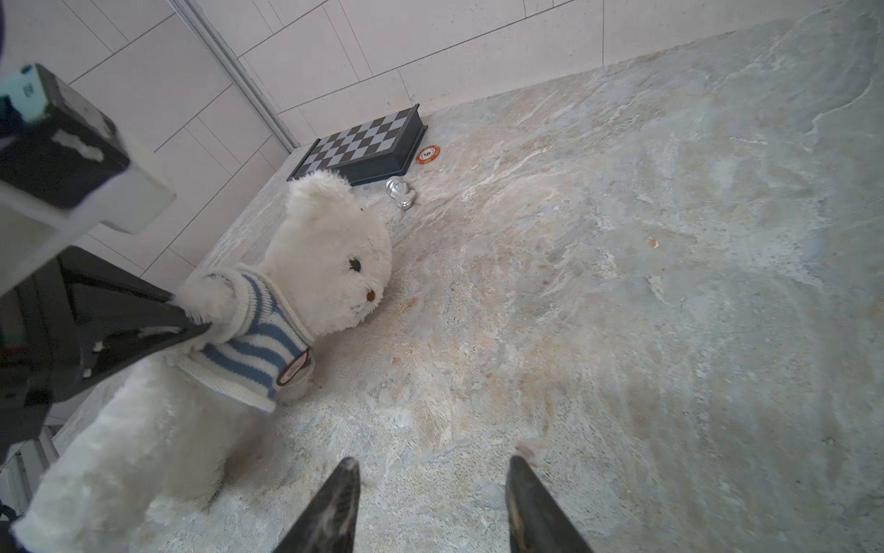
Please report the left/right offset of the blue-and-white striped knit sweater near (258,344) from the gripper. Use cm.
left by 12.7

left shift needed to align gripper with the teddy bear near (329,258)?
Yes.

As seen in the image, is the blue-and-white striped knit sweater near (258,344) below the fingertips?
No.

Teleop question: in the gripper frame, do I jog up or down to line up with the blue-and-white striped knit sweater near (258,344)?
down

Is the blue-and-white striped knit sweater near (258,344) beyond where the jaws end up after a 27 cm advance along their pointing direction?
No.

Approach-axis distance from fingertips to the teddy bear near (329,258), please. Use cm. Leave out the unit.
20.2

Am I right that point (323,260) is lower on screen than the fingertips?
No.

